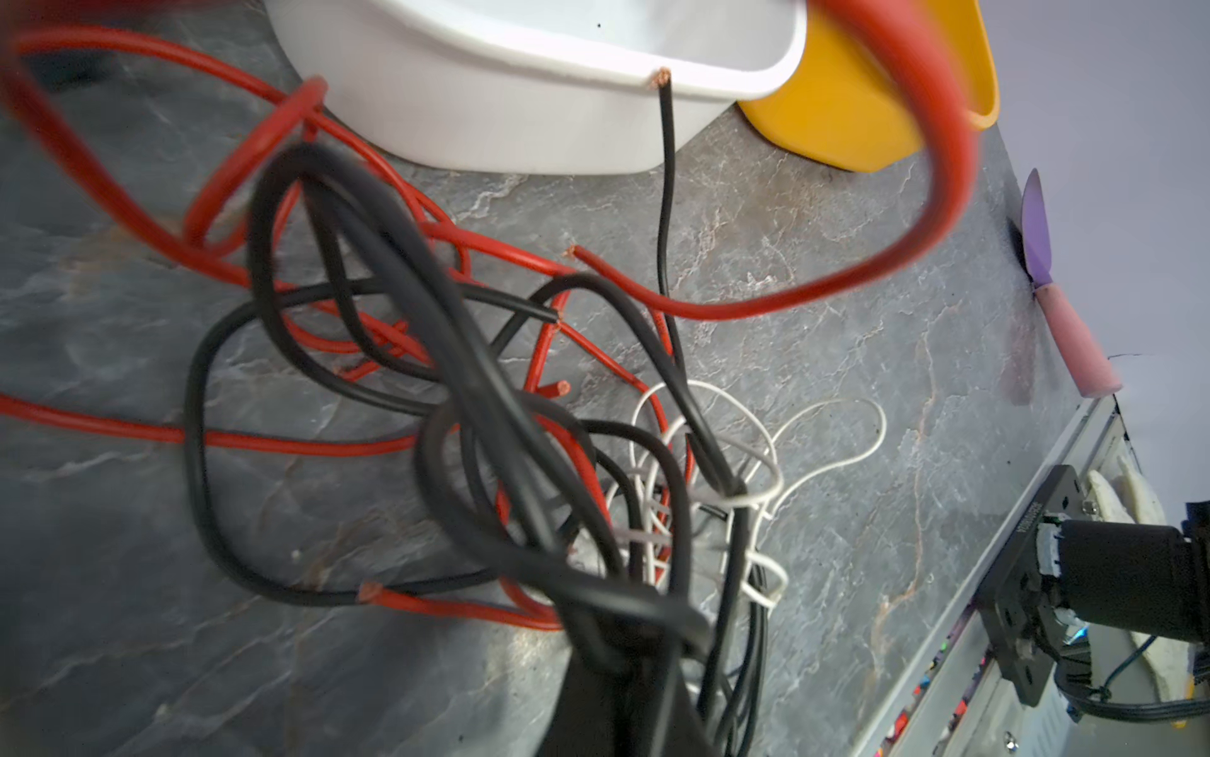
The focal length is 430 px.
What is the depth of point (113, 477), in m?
0.093
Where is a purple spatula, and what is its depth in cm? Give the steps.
Location: (1094, 376)
Endpoints: (1022, 197), (1101, 396)
Span in pixels = sqrt((1101 - 1022)**2 + (396 - 197)**2) = 214 px
Real span ~ 18.3 cm
Distance from the camera = focal length * real span / span in pixels = 430 * 18.3 / 214 = 36.8 cm
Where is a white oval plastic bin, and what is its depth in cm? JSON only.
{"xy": [476, 85], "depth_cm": 9.6}
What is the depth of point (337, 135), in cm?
12.0
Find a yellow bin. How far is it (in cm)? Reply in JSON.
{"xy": [838, 117], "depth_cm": 20.3}
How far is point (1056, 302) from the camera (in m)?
0.391
